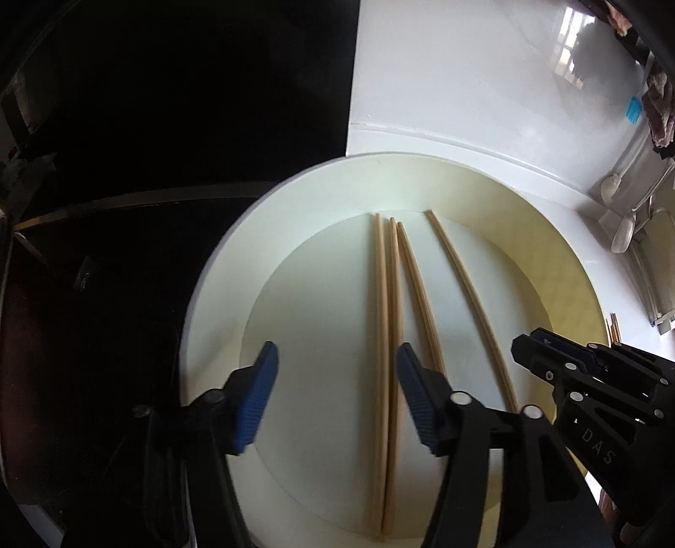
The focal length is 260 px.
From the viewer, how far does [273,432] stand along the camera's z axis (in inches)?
5.34

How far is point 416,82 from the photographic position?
0.692 ft

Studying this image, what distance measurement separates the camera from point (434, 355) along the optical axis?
0.162 metres

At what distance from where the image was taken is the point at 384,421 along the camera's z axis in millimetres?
140

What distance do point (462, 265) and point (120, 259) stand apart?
0.333m

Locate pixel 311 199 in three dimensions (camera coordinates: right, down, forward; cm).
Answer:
(-1.8, -5.8, 17.5)

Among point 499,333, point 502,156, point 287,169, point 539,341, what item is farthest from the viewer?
point 502,156

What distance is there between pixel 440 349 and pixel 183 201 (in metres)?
0.292

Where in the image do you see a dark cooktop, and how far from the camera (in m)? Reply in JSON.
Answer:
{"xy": [127, 169], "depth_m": 0.208}

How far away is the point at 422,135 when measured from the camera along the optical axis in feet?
0.885

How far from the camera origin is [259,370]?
0.307 feet

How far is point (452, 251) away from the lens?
200 mm

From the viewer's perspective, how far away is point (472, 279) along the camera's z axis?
0.194 metres

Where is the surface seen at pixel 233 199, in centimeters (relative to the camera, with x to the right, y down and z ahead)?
(-11.0, -8.7, 25.0)

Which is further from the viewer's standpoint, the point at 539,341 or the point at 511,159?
the point at 511,159

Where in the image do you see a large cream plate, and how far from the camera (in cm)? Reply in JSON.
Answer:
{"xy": [321, 202], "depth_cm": 18.4}

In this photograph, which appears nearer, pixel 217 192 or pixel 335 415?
pixel 335 415

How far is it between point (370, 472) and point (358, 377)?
0.063 meters

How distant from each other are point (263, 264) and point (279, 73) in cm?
15.0
